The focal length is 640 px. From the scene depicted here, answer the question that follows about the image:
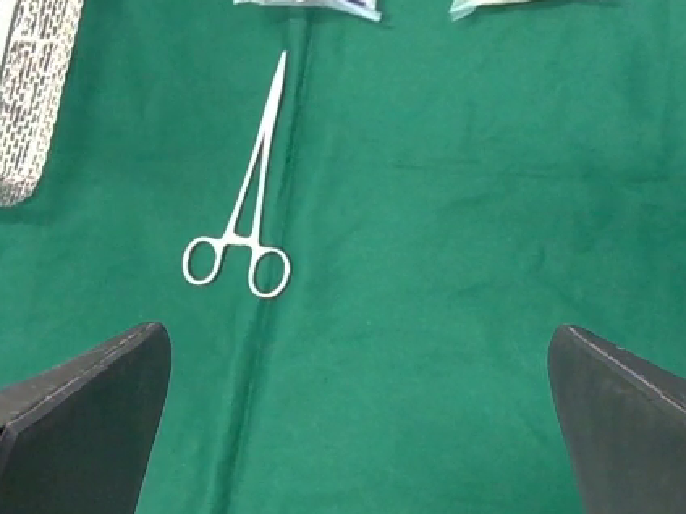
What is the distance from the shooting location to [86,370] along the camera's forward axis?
0.111 metres

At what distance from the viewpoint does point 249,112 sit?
0.417 meters

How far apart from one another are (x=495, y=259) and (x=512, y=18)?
0.145m

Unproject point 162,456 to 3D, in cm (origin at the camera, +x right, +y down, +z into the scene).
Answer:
(-11.2, 12.4, 40.0)

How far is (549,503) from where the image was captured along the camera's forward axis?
33.2 centimetres

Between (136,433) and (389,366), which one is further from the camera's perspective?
(389,366)

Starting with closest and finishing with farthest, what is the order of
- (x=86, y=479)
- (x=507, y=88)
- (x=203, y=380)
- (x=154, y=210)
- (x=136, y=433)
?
(x=86, y=479) < (x=136, y=433) < (x=507, y=88) < (x=203, y=380) < (x=154, y=210)

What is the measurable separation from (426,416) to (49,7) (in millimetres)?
368

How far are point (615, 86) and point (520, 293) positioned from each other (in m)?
0.128

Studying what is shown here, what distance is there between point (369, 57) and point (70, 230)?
0.778 ft

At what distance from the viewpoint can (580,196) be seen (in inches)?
13.72

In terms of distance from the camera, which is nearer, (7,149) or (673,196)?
(673,196)

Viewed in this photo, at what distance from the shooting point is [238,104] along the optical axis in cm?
42.0

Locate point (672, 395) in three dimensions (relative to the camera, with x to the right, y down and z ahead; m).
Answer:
(0.050, 0.021, 0.094)

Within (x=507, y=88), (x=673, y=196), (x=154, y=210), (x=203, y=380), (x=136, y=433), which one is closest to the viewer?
(x=136, y=433)

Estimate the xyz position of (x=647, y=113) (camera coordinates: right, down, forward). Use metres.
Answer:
(0.168, -0.079, 0.343)

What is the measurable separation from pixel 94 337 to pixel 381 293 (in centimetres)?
19.8

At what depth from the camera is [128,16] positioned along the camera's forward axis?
457 mm

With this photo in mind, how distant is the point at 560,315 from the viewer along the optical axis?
0.343 metres

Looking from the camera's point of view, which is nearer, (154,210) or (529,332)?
(529,332)

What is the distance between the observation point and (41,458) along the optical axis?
9.3cm

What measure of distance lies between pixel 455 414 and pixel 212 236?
0.613 ft

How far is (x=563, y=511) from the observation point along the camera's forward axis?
0.329 meters
